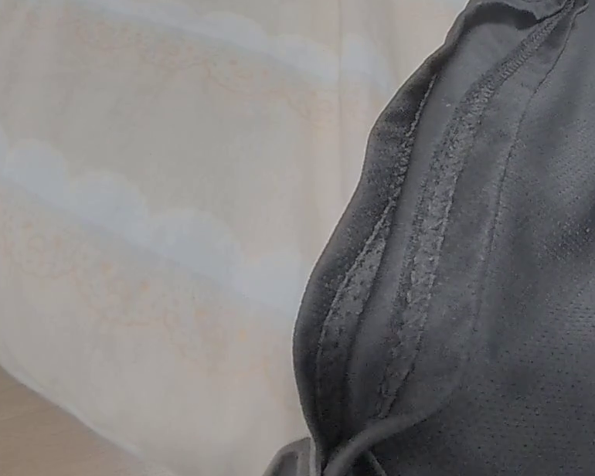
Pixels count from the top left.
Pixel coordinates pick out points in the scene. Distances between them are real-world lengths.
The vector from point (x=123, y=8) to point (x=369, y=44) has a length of 9.4 centimetres.
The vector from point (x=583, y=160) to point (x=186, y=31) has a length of 14.5 centimetres.
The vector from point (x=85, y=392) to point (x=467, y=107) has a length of 14.3 centimetres.
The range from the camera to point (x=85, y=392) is 10.1 centimetres.
